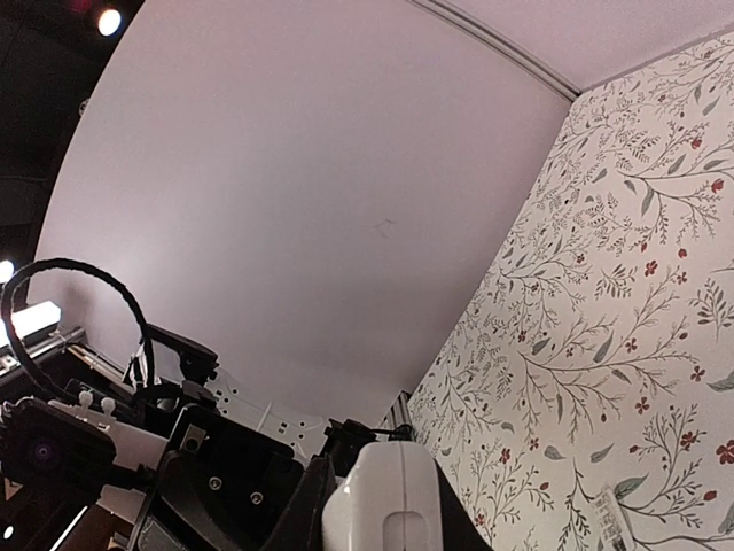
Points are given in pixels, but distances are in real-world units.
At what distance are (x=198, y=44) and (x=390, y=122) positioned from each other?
1.421 ft

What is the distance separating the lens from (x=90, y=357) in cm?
74.5

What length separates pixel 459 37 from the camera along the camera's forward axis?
681 mm

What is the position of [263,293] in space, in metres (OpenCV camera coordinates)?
(-0.210, 0.039, 0.758)

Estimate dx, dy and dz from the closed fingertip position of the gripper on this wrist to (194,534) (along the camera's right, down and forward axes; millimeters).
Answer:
(-74, 55, 33)

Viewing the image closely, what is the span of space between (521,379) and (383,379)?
402 millimetres

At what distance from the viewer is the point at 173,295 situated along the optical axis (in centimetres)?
75.1

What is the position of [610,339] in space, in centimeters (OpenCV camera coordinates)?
(23.2, 6.3, 32.3)

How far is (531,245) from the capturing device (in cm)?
58.4

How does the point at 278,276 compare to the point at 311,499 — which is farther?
the point at 278,276

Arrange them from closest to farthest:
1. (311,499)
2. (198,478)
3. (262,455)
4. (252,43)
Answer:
(311,499) → (198,478) → (262,455) → (252,43)

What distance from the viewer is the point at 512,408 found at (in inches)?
16.66

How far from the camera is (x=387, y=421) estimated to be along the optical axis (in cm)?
78.5

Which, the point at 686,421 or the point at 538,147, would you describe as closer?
the point at 686,421

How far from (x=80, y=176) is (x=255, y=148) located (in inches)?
16.75

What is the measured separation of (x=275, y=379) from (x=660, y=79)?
2.861 feet

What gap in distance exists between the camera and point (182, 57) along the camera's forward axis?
660 millimetres

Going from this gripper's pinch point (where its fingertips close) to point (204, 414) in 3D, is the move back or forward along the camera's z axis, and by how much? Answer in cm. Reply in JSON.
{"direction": "forward", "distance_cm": 8.3}

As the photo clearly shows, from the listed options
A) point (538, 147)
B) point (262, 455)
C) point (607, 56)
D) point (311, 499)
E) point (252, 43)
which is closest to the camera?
point (311, 499)

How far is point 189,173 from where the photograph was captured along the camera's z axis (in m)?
0.71

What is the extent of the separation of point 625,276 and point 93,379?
1071mm

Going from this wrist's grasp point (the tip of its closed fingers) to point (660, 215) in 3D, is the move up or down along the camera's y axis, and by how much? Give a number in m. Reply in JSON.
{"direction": "up", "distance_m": 0.112}

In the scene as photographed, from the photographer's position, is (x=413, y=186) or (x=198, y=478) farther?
(x=413, y=186)

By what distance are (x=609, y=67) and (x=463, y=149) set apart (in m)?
0.33

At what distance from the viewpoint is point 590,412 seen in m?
0.30

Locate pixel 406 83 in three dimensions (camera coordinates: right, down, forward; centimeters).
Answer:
(7.3, -36.8, 69.6)

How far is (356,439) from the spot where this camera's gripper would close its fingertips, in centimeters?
49.0
